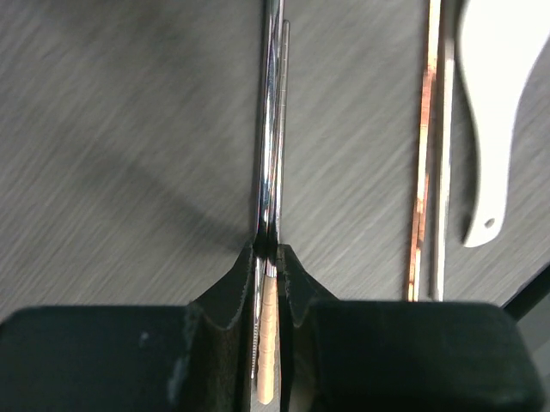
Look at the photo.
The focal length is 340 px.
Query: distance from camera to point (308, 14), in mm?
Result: 119 mm.
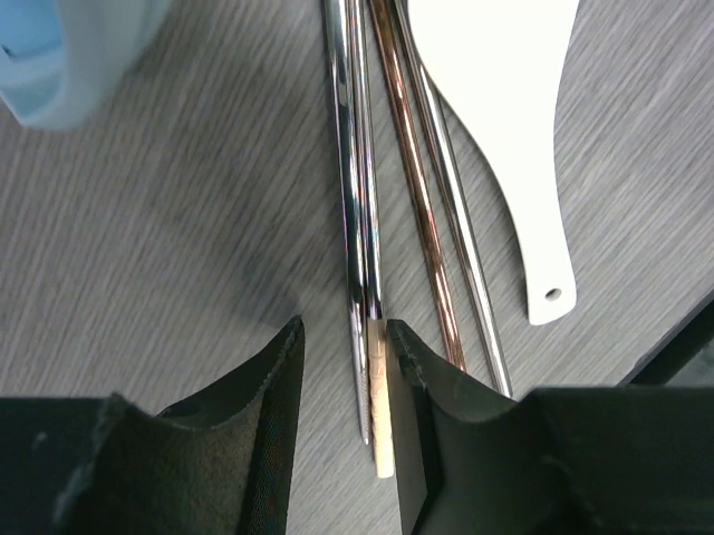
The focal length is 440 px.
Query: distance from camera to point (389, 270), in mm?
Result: 147 mm.
